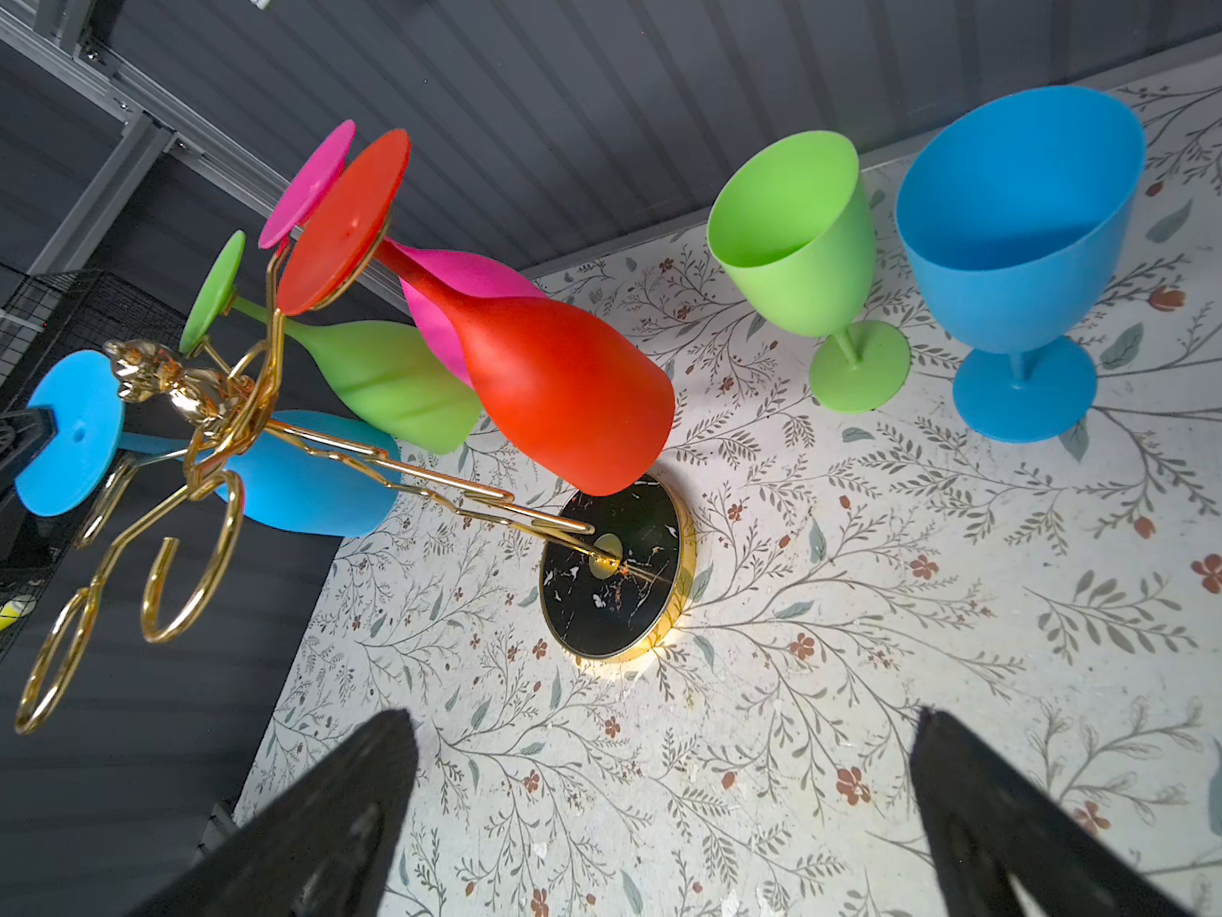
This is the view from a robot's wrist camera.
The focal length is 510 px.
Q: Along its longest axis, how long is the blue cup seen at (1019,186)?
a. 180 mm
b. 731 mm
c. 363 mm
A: a
